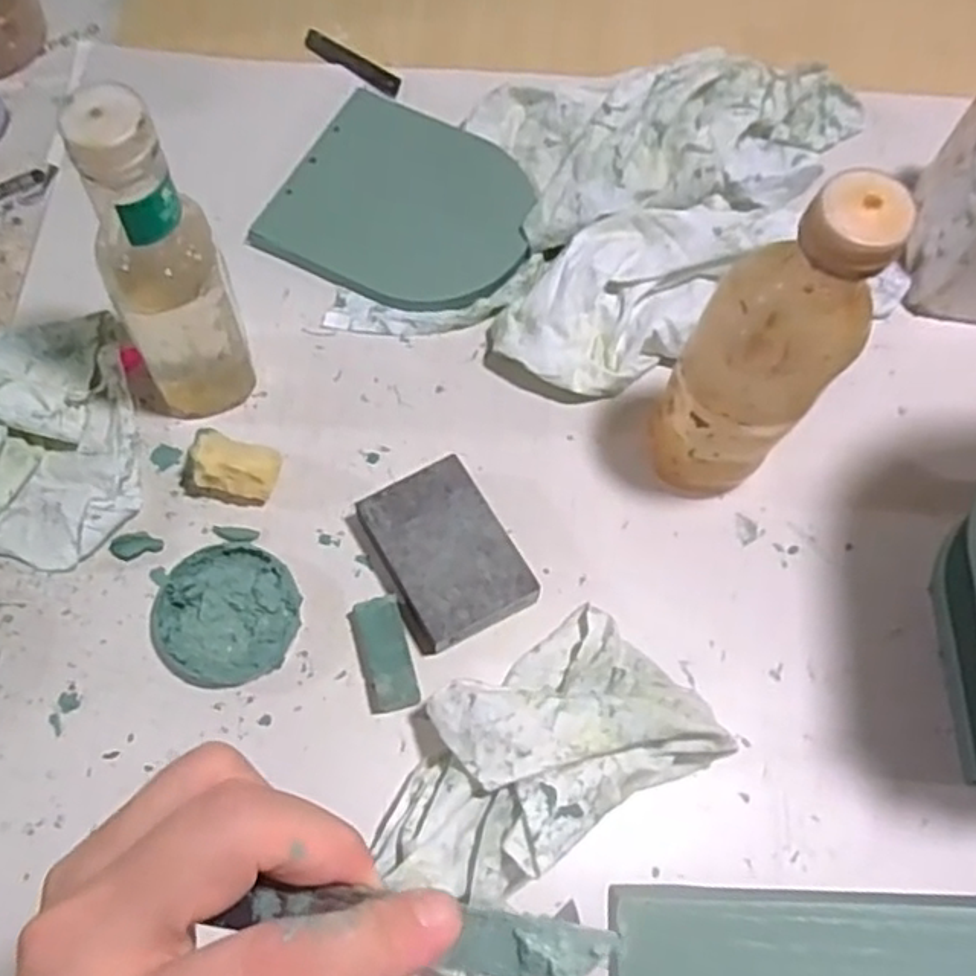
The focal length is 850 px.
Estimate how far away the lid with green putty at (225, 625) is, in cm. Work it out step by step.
Opposite edges: (149, 617), (301, 617)
Actual size ≈ 8.7 cm
Apparent size = 301 − 149 = 152 px
Distance = focal length × actual size / apparent size = 850 × 8.7 / 152 = 48.7 cm
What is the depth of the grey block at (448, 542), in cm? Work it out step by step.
Opposite edges: (407, 476), (484, 629)
Actual size ≈ 9.9 cm
Apparent size = √((484 − 407)² + (629 − 476)²) = 171 px
Distance = focal length × actual size / apparent size = 850 × 9.9 / 171 = 49.2 cm
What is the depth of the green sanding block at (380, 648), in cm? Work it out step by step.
Opposite edges: (371, 598), (397, 712)
Actual size ≈ 6.6 cm
Apparent size = √((397 − 371)² + (712 − 598)²) = 117 px
Distance = focal length × actual size / apparent size = 850 × 6.6 / 117 = 47.9 cm
